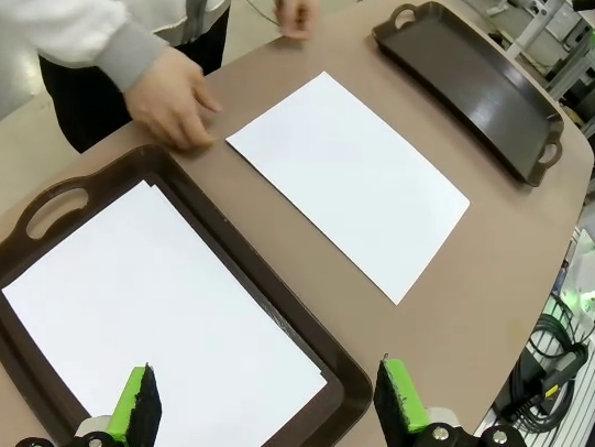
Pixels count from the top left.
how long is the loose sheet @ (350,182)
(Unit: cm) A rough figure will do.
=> 30
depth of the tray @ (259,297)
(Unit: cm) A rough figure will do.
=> 43
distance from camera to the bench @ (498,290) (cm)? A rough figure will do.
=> 49
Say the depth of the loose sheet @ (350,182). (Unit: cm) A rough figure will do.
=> 50
